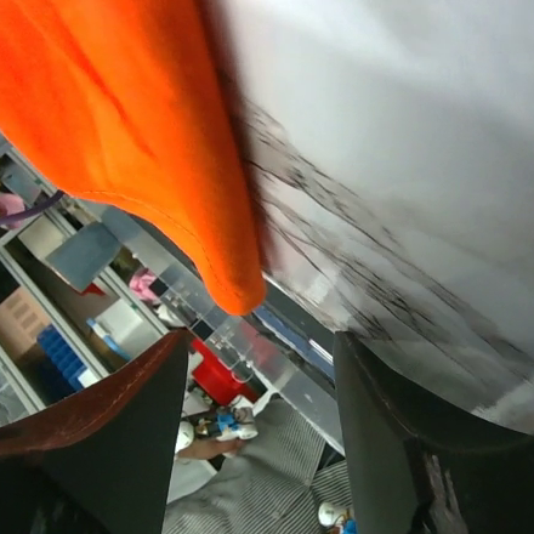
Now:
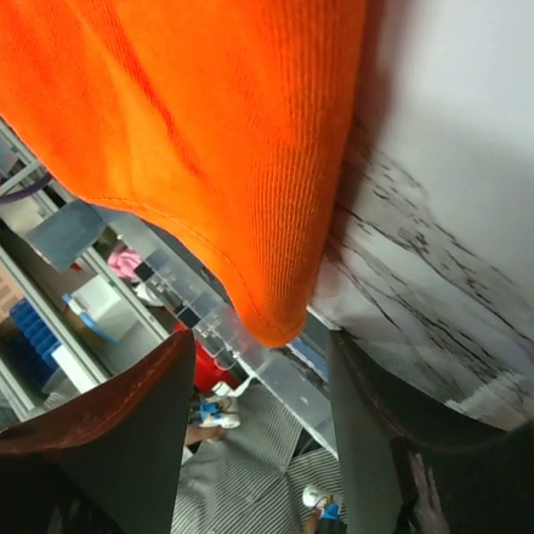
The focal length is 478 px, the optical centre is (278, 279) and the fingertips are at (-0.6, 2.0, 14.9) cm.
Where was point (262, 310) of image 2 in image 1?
[220, 277]
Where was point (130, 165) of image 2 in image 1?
[102, 157]
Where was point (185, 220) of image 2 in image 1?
[154, 204]
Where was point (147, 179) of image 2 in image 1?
[117, 167]
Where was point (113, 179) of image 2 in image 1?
[91, 171]
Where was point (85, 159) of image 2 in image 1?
[65, 154]
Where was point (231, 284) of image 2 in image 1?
[199, 262]
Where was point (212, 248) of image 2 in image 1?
[181, 228]
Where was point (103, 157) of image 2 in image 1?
[80, 151]
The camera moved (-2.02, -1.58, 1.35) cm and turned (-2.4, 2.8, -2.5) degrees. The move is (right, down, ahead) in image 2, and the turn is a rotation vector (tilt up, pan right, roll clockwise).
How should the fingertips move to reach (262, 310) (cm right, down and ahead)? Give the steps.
Same point in image 1: (220, 277)
Lens distortion: small
Without the rotation = (220, 277) rotated by (2.4, -2.8, 2.5) degrees = (197, 254)
Shift in x = 197 - 262 = -65 px
Pixels from centre = 197 - 278 = -81 px
Depth = (focal length * move right - pixels from centre * move ahead) / shift = (478 * (-2.02) - (-81) * 1.35) / (-65) = (-965.56 - (-109.35)) / (-65) = -856.21 / (-65) = 13.2 cm
Right of the camera = (x - centre x) * depth / focal length = (262 - 278) * 13.2 / 478 = -0.4 cm
Down from the camera = (y - centre y) * depth / focal length = (310 - 279) * 13.2 / 478 = 0.9 cm
From the fingertips = (right, down, depth) - fingertips = (-0.4, 0.9, 13.2) - (-0.6, 2.0, 14.9) = (0.2, -1.1, -1.7) cm
Between the fingers? no
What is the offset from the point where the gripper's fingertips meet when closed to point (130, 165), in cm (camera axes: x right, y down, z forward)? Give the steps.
Same point in image 1: (102, 157)
Lens distortion: small
Without the rotation = (102, 157) rotated by (2.4, -2.8, 2.5) degrees = (79, 124)
Shift in x = 79 - 130 = -51 px
Pixels from centre = 79 - 278 = -199 px
Depth = (focal length * move right - pixels from centre * move ahead) / shift = (478 * (-2.02) - (-199) * 1.35) / (-51) = (-965.56 - (-268.65)) / (-51) = -696.91 / (-51) = 13.7 cm
Right of the camera = (x - centre x) * depth / focal length = (130 - 278) * 13.7 / 478 = -4.2 cm
Down from the camera = (y - centre y) * depth / focal length = (165 - 279) * 13.7 / 478 = -3.3 cm
From the fingertips = (right, down, depth) - fingertips = (-4.2, -3.3, 13.7) - (-0.6, 2.0, 14.9) = (-3.6, -5.3, -1.2) cm
Between the fingers? no
